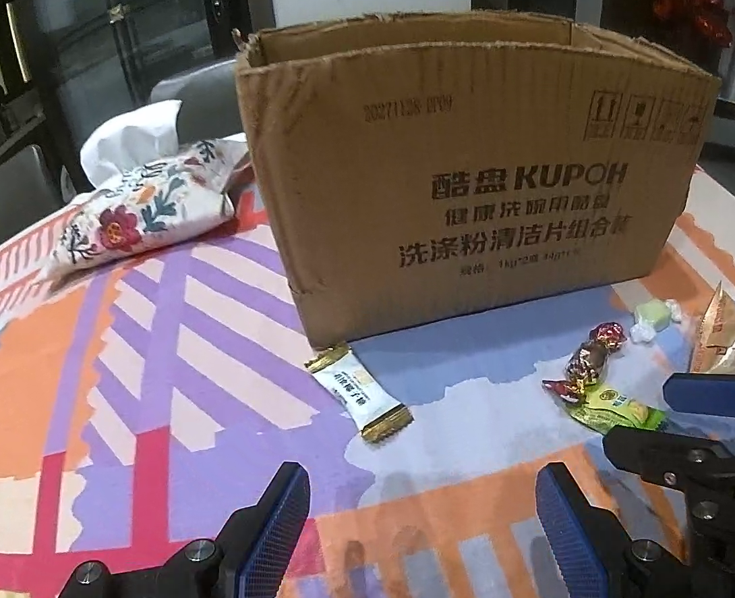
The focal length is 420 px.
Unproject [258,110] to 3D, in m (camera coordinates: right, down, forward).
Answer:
(-0.039, -0.066, 0.132)

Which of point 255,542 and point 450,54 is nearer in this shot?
point 255,542

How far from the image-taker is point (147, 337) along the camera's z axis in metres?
0.260

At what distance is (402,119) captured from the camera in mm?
144

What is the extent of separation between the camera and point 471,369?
20.6 cm

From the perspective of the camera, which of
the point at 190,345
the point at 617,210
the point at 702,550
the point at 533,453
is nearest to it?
the point at 702,550

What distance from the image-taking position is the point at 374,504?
0.162 m

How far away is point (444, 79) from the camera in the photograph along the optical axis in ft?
0.441

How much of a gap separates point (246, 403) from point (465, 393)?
0.115 m

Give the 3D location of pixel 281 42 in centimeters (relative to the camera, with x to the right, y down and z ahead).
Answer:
(-6.0, -16.8, 23.0)

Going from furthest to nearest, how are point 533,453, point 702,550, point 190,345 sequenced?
point 190,345 → point 533,453 → point 702,550

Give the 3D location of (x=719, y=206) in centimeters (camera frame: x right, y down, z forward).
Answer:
(35.4, -11.4, 30.9)

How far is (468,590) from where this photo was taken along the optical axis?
0.421ft

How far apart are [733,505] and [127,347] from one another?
325 millimetres

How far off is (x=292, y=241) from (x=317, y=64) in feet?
0.246

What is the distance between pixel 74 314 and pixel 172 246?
4.26 inches

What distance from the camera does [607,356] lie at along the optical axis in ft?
0.610

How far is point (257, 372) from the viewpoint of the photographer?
223 millimetres

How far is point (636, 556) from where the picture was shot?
0.057 m

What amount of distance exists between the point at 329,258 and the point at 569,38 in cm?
25.8

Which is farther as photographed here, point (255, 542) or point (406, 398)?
point (406, 398)

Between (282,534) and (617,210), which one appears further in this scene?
(617,210)

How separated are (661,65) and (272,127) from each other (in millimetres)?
169
